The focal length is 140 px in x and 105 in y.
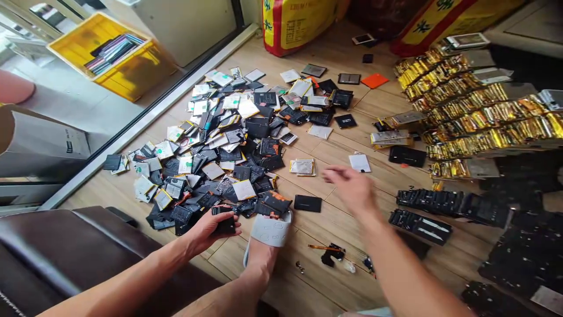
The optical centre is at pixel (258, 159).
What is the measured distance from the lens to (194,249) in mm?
284

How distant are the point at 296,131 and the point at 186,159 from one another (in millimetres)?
457

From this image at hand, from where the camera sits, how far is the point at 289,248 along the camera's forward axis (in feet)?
1.472

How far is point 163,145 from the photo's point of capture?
0.576 metres

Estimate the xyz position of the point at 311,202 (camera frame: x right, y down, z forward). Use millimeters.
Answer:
(183, 200, 477)

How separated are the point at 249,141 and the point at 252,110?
14.5 cm

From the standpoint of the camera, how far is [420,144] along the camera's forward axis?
496 mm

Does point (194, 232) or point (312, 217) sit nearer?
point (194, 232)

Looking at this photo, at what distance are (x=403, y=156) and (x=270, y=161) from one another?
469 millimetres

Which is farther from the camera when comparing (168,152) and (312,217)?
(168,152)

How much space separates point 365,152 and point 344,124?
15.6 centimetres

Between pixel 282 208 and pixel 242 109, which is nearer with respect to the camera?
pixel 282 208

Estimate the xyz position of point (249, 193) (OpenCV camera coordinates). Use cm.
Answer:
(-3.1, 15.9, 46.7)

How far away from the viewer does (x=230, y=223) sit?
0.379 m

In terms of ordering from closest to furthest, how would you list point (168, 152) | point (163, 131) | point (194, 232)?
point (194, 232) < point (168, 152) < point (163, 131)

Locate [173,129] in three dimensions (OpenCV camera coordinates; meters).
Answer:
(-0.369, -0.166, 0.595)

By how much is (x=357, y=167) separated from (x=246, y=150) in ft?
1.314

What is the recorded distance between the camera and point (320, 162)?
0.502 meters

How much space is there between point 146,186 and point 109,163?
242 millimetres

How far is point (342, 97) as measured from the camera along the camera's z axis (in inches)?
20.48

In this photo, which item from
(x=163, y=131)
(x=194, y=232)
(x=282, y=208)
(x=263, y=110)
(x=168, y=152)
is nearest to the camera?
(x=194, y=232)

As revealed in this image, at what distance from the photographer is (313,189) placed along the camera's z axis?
48.5cm

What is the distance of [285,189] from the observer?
0.490 meters
